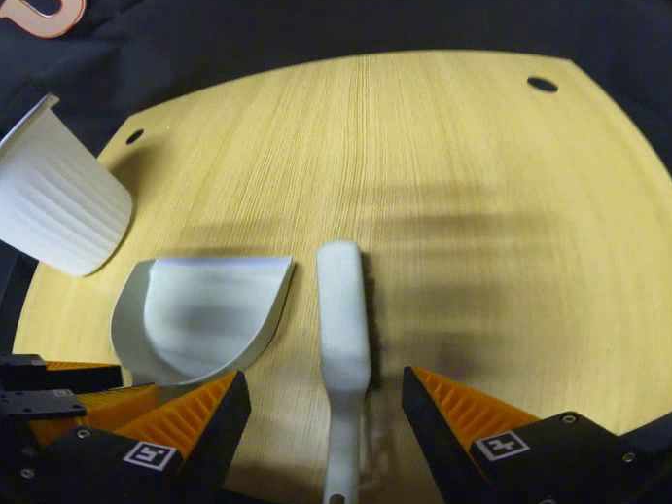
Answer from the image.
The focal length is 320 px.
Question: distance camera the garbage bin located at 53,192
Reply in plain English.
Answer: About 9 inches.

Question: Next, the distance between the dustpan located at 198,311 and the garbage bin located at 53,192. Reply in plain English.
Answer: Straight line: 9 inches.

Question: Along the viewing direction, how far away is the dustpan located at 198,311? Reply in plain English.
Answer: Roughly 11 inches from the viewpoint.

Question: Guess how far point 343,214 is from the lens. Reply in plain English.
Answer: That's 12 inches.

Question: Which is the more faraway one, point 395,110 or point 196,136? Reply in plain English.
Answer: It would be point 196,136.

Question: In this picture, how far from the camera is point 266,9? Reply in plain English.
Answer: About 13 inches from the camera.

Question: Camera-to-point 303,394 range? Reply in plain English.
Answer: Its depth is about 9 inches.

